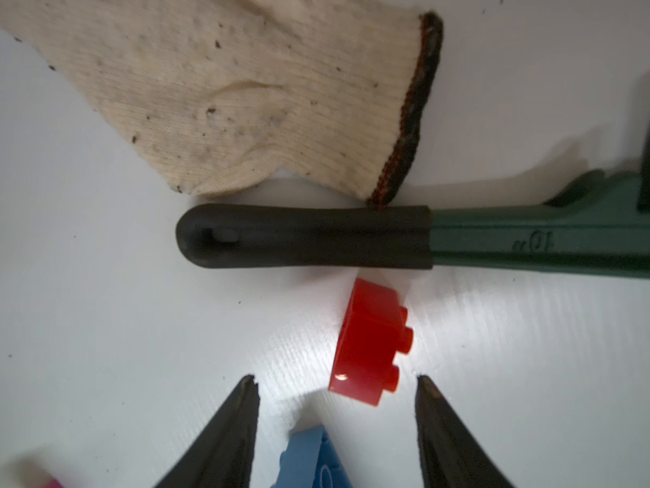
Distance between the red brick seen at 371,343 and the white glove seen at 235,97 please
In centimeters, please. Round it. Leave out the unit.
10
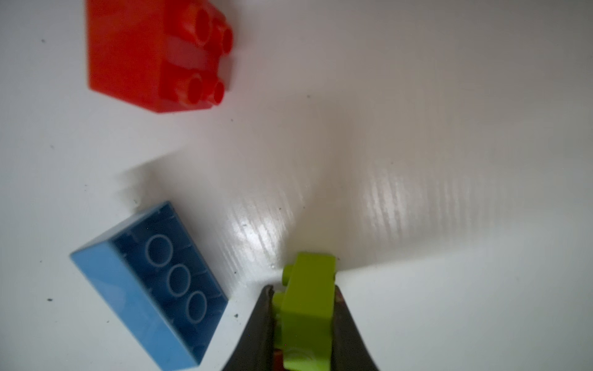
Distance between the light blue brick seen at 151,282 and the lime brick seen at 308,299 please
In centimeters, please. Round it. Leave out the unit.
6
